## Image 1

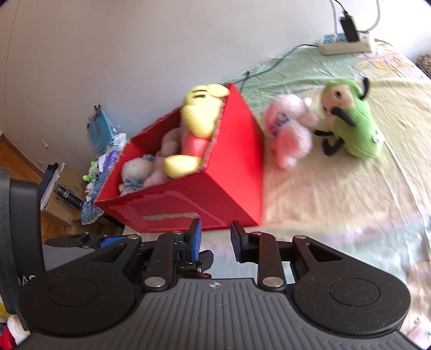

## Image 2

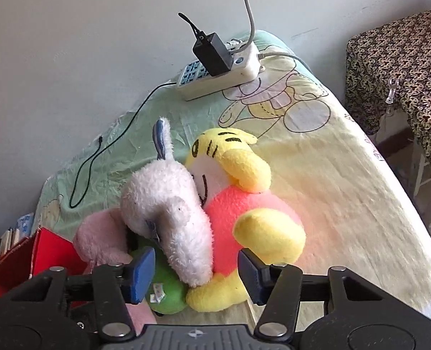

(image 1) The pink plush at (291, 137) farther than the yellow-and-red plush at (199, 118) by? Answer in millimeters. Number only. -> 37
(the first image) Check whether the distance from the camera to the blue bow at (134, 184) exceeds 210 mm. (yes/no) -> Yes.
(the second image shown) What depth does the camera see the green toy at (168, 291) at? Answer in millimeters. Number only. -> 228
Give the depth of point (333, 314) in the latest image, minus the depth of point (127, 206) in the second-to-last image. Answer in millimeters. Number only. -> -239
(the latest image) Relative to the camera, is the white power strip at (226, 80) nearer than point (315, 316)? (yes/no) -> No.
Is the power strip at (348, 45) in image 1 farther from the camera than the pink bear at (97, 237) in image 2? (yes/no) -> Yes.
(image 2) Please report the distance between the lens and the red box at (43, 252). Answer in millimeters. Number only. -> 278
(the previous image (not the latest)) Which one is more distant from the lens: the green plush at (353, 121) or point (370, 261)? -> green plush at (353, 121)
